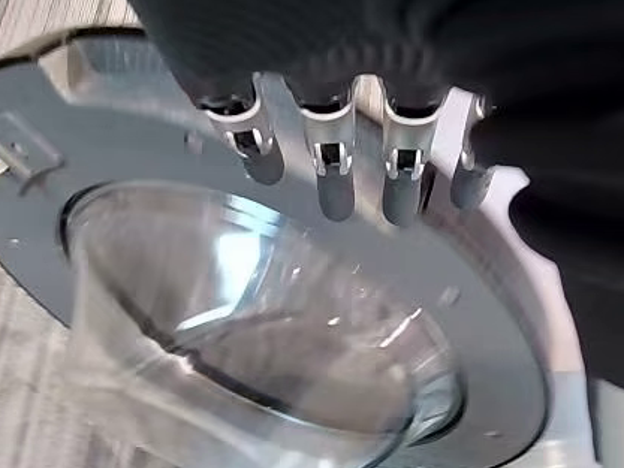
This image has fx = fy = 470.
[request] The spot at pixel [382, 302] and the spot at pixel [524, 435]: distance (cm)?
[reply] 15.6
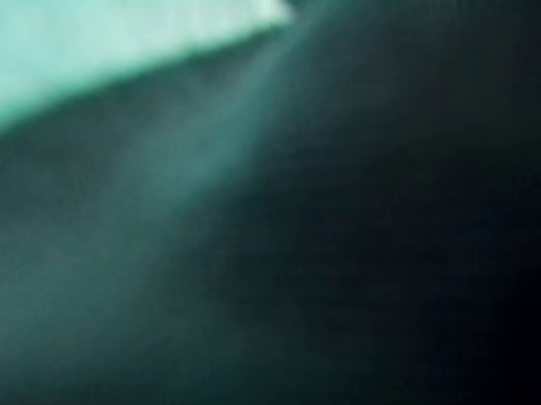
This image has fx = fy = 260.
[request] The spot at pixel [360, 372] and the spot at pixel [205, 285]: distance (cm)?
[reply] 3.2
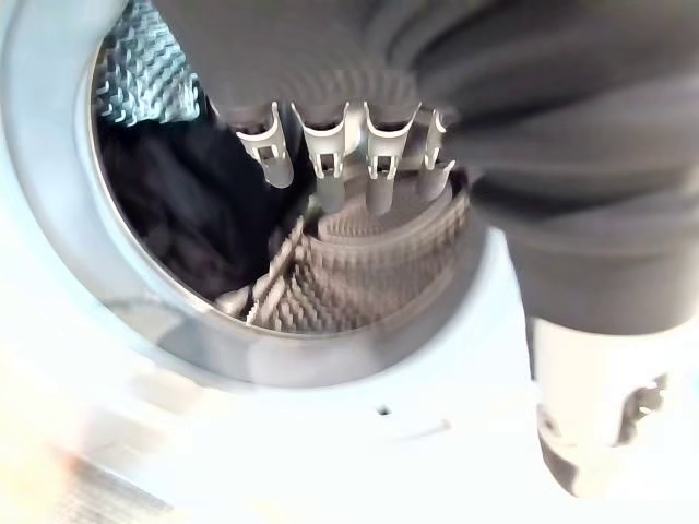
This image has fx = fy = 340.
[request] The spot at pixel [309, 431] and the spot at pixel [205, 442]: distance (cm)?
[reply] 9.9
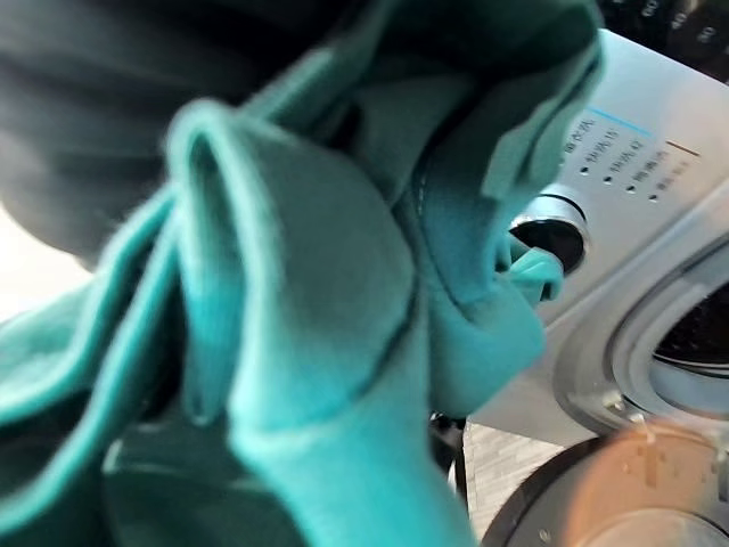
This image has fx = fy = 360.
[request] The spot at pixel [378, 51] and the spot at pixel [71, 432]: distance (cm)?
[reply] 8.7
